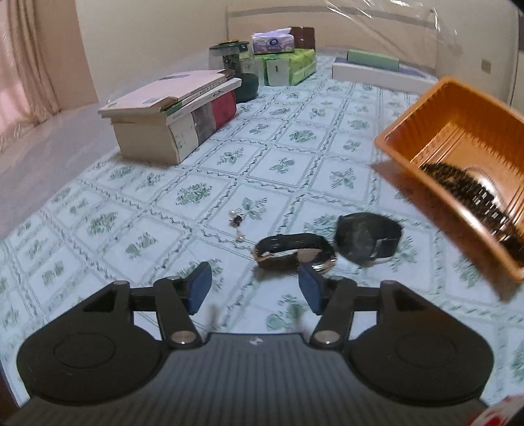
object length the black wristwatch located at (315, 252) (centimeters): 6.8
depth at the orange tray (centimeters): 28.3
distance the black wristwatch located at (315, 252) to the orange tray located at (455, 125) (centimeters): 33.8
